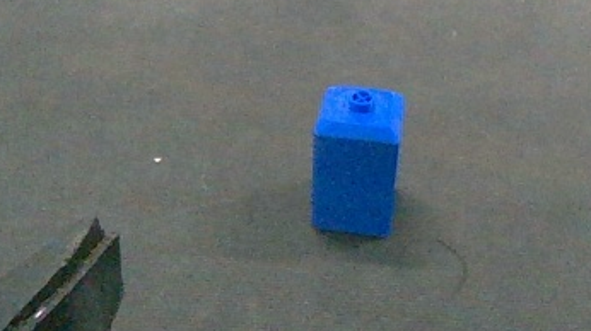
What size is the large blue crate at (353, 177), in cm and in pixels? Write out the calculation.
True size ≈ 8.2 cm
Endpoints: (349, 232), (362, 87)
Size in pixels = √((362 - 349)² + (232 - 87)²) = 146 px
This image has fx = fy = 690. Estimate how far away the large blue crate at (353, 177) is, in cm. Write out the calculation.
Distance from the camera = focal length · true size / size in pixels = 690 · 8.2 / 146 = 38.8 cm
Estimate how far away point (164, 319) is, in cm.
33.1
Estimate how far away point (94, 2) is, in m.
0.63
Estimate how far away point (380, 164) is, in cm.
35.6
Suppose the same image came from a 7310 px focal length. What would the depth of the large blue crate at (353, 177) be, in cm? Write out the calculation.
Distance from the camera = focal length · true size / size in pixels = 7310 · 8.2 / 146 = 410.6 cm
